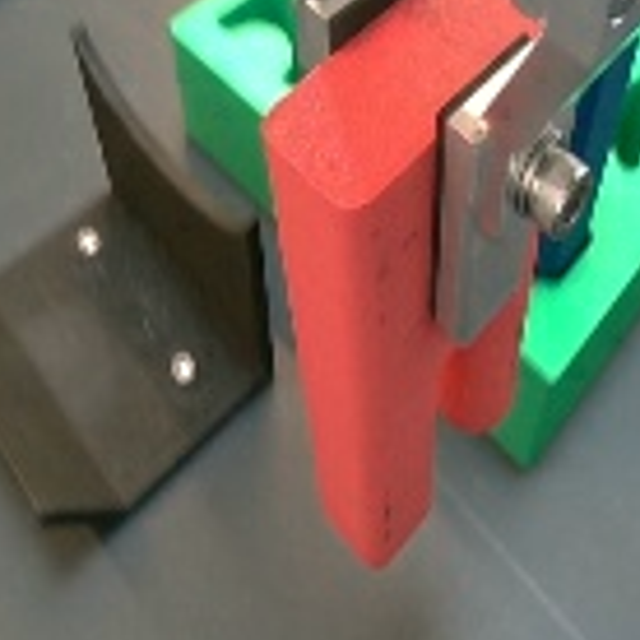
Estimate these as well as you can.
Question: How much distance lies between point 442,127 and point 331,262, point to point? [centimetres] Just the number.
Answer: 2.6

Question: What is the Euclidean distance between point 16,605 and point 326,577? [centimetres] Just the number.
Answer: 11.8

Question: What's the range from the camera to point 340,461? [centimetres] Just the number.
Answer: 17.0

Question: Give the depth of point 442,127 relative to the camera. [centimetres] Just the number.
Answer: 12.4

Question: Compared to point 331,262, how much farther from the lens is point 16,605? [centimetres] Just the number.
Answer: 15.2

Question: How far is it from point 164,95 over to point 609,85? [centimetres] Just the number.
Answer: 26.2

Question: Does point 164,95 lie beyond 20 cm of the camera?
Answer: Yes

